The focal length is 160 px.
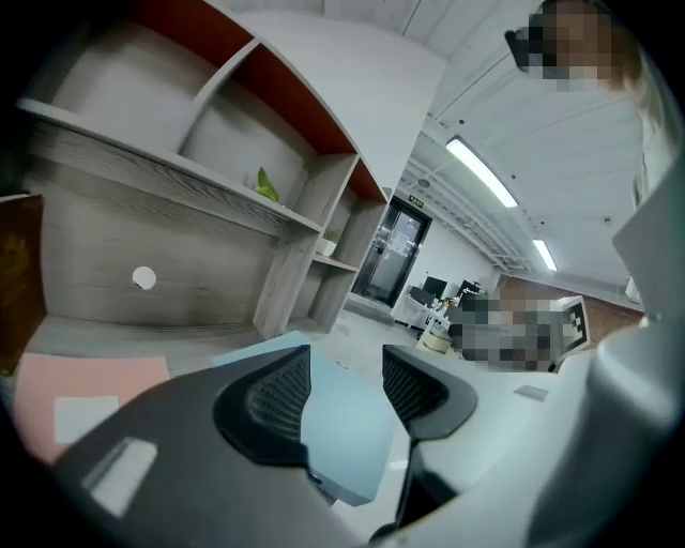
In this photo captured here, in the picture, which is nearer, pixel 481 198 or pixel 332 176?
pixel 332 176

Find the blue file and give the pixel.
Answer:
[346, 435]

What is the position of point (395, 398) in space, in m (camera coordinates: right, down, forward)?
(0.029, 0.073, 0.075)

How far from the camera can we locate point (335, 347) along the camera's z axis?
1.761 ft

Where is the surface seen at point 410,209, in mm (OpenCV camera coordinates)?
(1538, -1441, 3513)

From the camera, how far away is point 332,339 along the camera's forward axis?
1.882 ft

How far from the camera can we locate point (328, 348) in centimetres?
51.0

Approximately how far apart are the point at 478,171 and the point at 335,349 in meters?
2.113

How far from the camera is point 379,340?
2.550 meters

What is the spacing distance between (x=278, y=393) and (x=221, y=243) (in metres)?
0.368

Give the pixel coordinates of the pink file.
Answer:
(76,394)

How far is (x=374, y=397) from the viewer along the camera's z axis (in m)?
0.292

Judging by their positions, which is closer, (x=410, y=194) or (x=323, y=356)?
(x=323, y=356)

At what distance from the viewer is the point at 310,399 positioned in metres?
0.232

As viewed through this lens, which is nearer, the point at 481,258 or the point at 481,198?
the point at 481,198

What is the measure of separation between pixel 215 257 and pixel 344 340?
516 millimetres

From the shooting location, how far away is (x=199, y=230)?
0.261 metres

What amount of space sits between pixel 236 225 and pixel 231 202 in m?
0.056

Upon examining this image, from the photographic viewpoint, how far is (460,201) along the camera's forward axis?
94.98 inches
